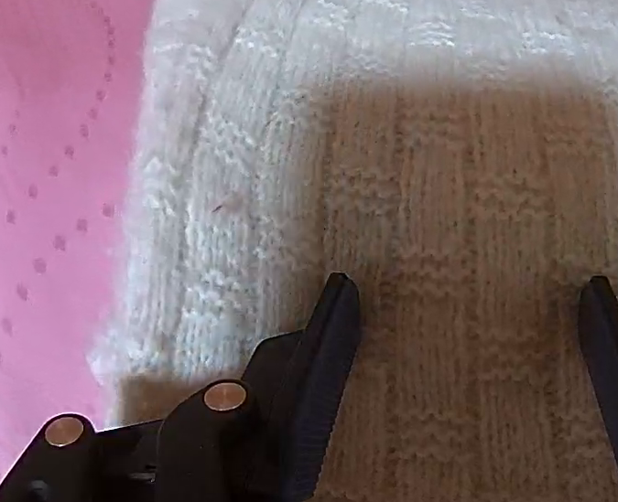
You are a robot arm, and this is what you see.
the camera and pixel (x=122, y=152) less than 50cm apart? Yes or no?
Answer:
Yes
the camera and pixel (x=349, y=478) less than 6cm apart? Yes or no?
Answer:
No
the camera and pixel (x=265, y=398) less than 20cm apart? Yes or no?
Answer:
Yes
